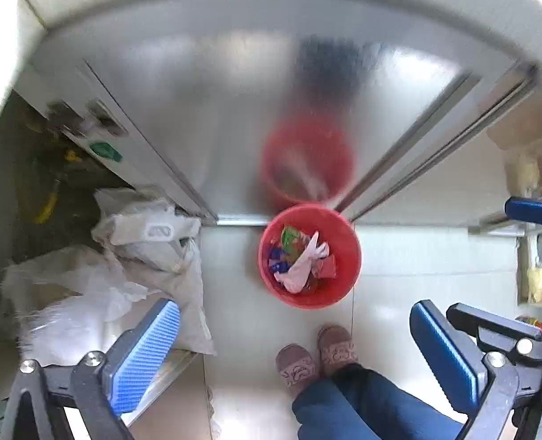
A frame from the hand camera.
**Is distance camera to the red bucket smaller than 28cm?**
nope

